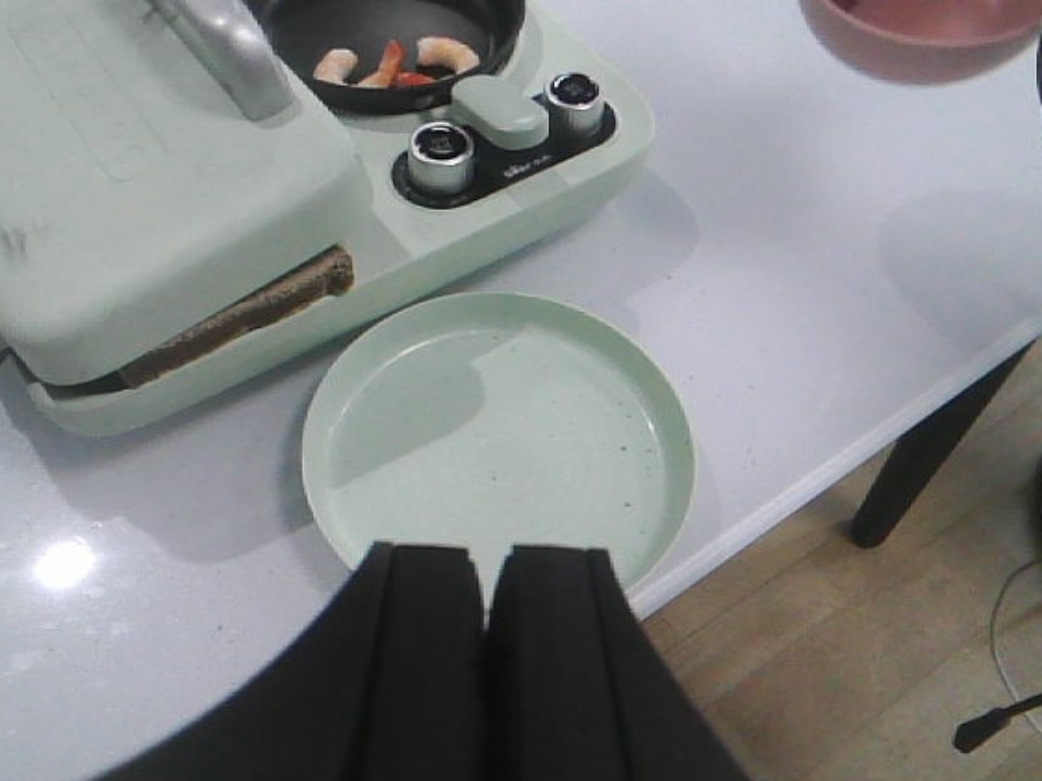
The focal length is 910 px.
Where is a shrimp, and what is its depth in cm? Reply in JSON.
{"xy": [434, 51], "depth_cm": 52.2}
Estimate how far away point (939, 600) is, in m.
1.25
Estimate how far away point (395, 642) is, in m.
0.09
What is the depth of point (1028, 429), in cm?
141.6
